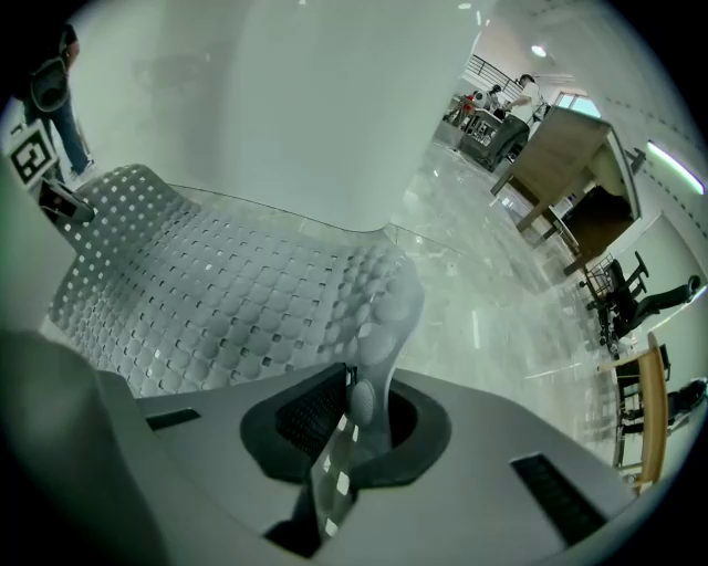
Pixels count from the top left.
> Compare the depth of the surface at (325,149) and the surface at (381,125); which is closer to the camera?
The surface at (381,125).
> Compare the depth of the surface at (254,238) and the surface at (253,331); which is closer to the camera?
The surface at (253,331).
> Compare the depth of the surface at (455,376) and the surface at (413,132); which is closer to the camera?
The surface at (413,132).
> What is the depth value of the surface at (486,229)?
466 mm.
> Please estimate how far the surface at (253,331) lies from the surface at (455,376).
266 mm.
